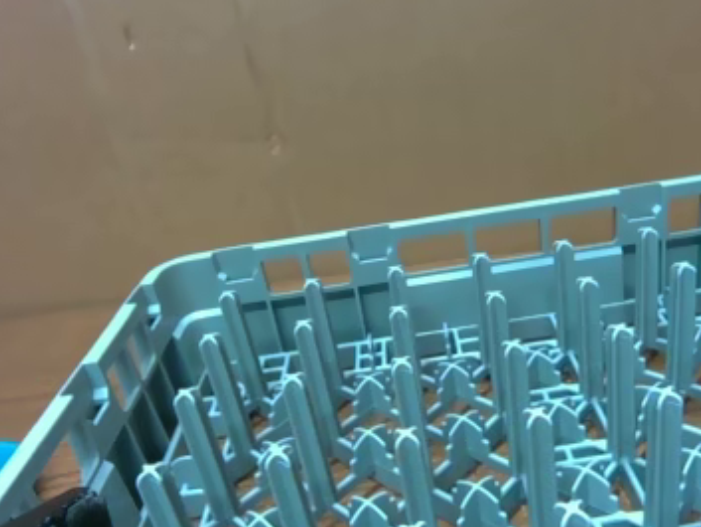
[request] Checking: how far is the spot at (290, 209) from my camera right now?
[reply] 24 in
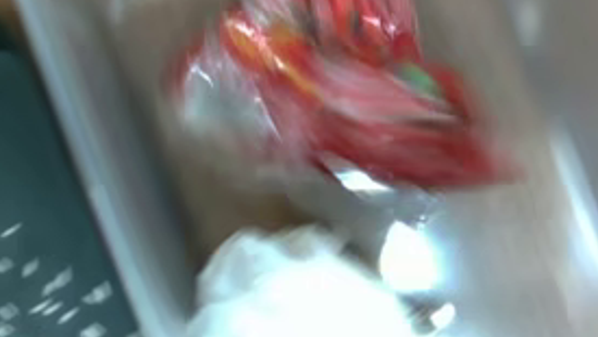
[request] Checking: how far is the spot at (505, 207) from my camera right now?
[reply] 12 in
